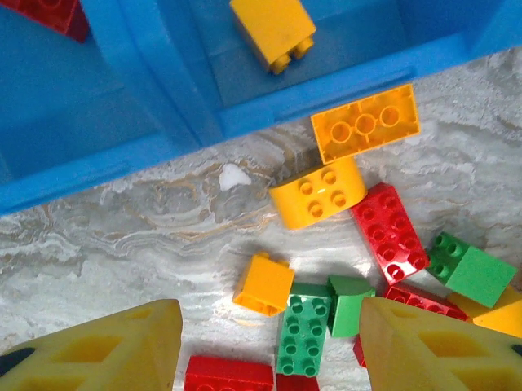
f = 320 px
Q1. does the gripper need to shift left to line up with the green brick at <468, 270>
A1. no

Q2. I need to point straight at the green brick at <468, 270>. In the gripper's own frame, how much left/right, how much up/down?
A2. right by 13.0 centimeters and down by 6.1 centimeters

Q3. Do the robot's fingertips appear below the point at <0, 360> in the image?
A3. no

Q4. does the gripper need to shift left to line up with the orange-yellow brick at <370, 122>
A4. no

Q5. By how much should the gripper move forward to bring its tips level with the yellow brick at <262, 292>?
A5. 9.3 centimeters

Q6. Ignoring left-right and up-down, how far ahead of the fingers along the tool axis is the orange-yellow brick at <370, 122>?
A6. 13.1 centimeters

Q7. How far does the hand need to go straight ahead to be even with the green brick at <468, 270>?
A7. 9.8 centimeters

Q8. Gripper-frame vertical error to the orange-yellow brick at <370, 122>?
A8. up by 2.7 centimeters

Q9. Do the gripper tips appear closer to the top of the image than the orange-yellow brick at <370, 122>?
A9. no

